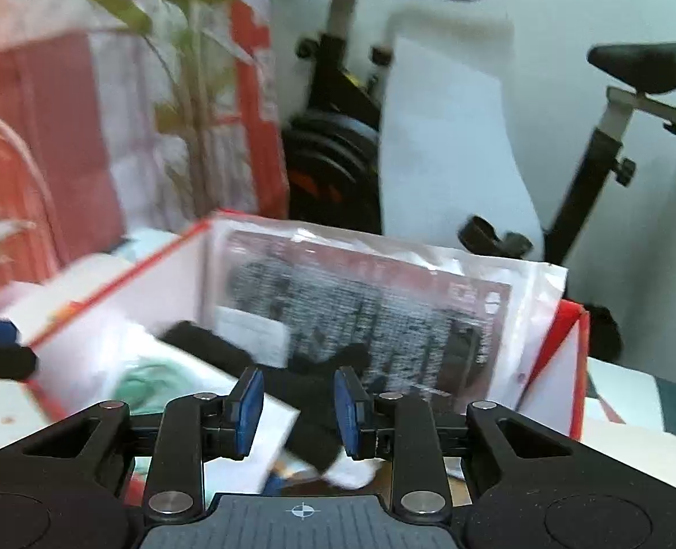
Q1. Locate a red cardboard box with one point. Not visible? Then just say "can't see it".
A1. 567,373

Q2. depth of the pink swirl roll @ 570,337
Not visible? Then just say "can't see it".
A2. can't see it

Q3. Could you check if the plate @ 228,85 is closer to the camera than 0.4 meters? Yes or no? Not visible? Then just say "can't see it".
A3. can't see it

